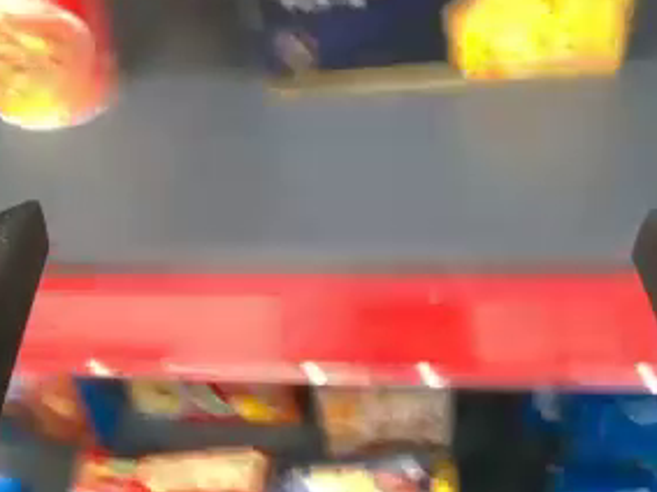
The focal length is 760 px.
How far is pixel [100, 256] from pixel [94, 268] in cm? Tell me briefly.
Close to 0.5 cm.

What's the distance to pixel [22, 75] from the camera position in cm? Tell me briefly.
Close to 30.8 cm.

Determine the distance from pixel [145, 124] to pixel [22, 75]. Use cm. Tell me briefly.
About 5.3 cm, straight-line.

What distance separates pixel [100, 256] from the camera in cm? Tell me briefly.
About 27.2 cm.

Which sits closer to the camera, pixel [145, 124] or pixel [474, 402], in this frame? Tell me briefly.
Pixel [145, 124], I think.

